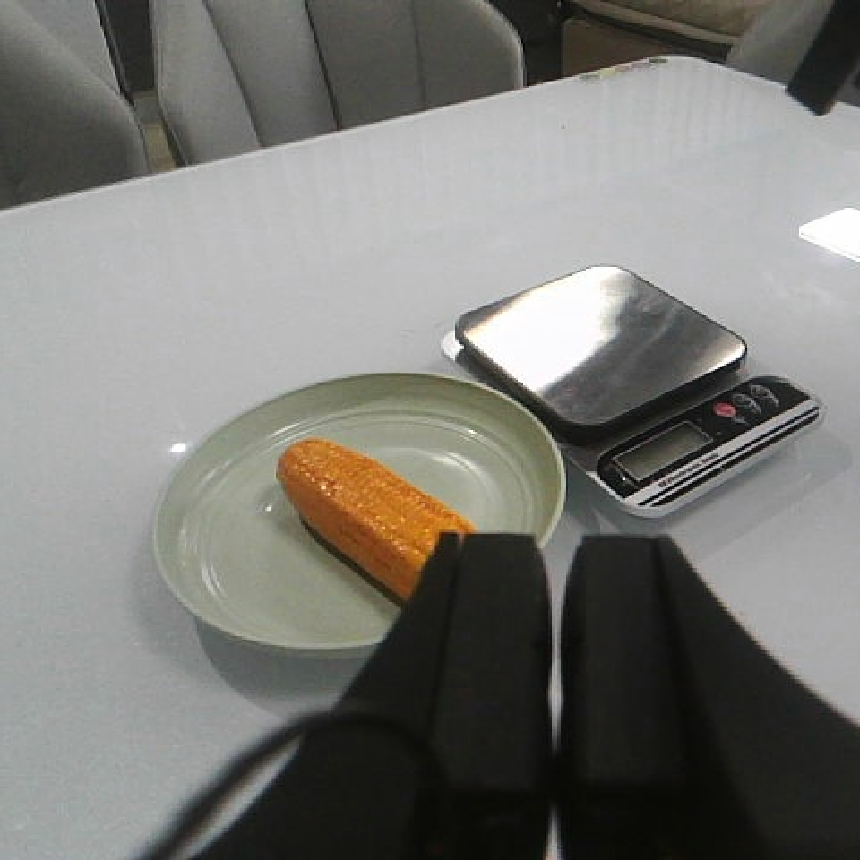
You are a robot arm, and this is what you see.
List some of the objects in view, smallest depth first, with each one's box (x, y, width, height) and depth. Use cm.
1. light green plate: [154, 374, 410, 280]; 42.7 cm
2. digital kitchen scale: [446, 265, 376, 253]; 48.4 cm
3. gray chair: [150, 0, 375, 163]; 111.9 cm

